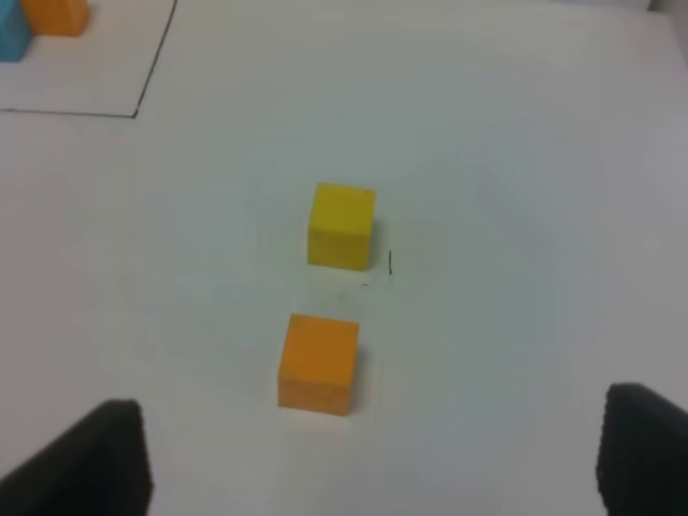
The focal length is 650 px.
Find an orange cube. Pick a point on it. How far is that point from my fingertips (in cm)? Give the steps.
Where the fingertips would meet: at (359, 421), depth ≈ 12.0 cm
Orange cube: at (318, 363), depth ≈ 36.3 cm
Forward = object depth - fingertip depth = 36.3 - 12.0 = 24.3 cm
Right of the fingertips ≈ -1.8 cm
Down from the fingertips ≈ 2.8 cm
Straight-line distance = √(forward² + right² + down²) = √(24.3² + (-1.8)² + 2.8²) = 24.5 cm
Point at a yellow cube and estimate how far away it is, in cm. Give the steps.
Position in the image: (342, 226)
Opposite edges: (335, 268), (346, 186)
Size in pixels = √((346 - 335)² + (268 - 186)²) = 83 px
Real size ≈ 5.7 cm
Depth = focal length × real size / size in pixels = 650 × 5.7 / 83 = 44.6 cm
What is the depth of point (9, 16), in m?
0.550
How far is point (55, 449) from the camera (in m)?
0.097
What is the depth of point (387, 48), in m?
0.616
